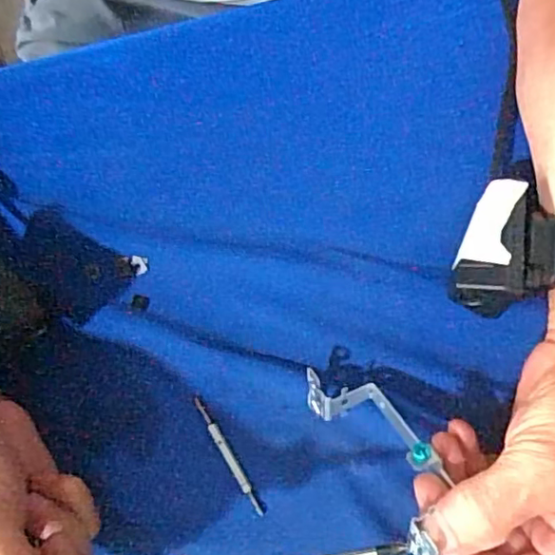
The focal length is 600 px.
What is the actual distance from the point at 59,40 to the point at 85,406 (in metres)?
0.36

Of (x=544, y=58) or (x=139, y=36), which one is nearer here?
(x=544, y=58)

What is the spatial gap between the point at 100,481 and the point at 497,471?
0.20 metres

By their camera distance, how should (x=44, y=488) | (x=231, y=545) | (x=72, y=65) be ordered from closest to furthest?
(x=44, y=488) → (x=231, y=545) → (x=72, y=65)

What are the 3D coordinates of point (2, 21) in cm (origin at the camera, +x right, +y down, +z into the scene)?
(-58.4, -54.4, 123.8)

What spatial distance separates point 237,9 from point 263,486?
1.266 ft

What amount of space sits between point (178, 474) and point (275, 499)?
0.176ft

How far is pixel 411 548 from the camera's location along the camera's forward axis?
0.26 meters

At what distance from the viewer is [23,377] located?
1.006 feet

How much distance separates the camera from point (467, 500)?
9.69 inches

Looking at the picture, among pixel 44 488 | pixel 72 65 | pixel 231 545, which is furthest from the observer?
pixel 72 65

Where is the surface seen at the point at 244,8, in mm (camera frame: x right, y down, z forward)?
(-28, -230, 508)

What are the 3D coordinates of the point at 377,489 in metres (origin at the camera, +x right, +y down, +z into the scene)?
(0.052, 0.112, 0.323)

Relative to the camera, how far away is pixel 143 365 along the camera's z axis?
34.0 cm

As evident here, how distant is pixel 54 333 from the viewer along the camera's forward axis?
325mm

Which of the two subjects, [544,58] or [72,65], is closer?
[544,58]

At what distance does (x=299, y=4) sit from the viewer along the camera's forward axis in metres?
0.50

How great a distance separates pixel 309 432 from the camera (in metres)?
0.34

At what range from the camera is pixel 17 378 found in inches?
11.96

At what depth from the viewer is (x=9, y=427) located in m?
0.29

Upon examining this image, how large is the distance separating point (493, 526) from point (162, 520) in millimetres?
167

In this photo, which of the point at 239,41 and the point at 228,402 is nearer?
the point at 228,402

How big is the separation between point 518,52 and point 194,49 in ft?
0.85
